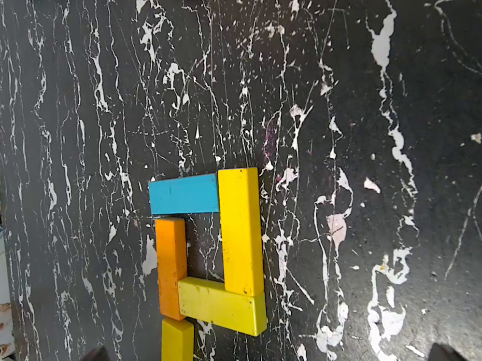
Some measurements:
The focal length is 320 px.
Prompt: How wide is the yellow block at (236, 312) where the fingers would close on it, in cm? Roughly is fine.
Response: 3 cm

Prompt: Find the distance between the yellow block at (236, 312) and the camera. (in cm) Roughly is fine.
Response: 25 cm

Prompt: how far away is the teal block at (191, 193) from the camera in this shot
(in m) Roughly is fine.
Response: 0.27 m

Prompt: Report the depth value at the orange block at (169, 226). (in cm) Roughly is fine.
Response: 30 cm

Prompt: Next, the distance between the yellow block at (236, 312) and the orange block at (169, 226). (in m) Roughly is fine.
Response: 0.10 m

